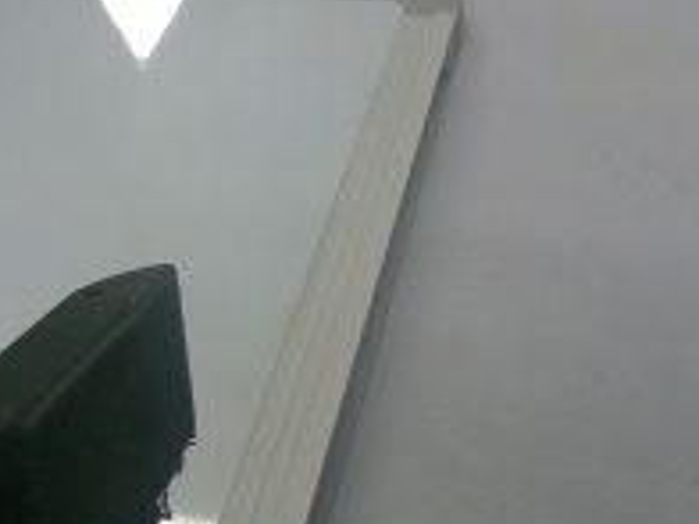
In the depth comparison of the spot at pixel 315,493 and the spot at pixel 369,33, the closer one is the spot at pixel 315,493.
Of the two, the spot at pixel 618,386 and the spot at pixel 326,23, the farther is the spot at pixel 326,23.
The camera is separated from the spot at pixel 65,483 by 7.4 cm.
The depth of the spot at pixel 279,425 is 16.0 cm.
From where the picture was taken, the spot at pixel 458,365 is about 17.6 cm away.
